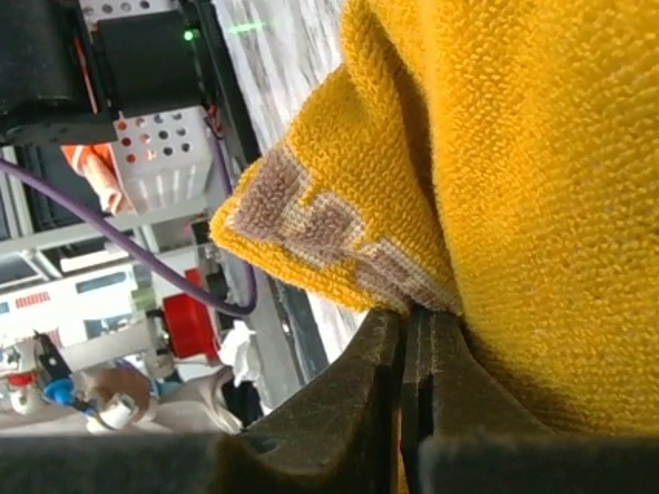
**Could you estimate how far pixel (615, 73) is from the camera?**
About 2.6 inches.

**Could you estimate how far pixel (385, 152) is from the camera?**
About 4.6 inches.

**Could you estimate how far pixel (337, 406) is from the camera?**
About 3.4 inches.

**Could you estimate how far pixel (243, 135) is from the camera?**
About 16.2 inches.

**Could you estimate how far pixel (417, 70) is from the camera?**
About 4.3 inches.

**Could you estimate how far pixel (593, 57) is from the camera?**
About 2.7 inches.

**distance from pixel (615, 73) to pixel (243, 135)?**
About 14.1 inches.

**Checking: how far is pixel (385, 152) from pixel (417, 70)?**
About 0.6 inches.

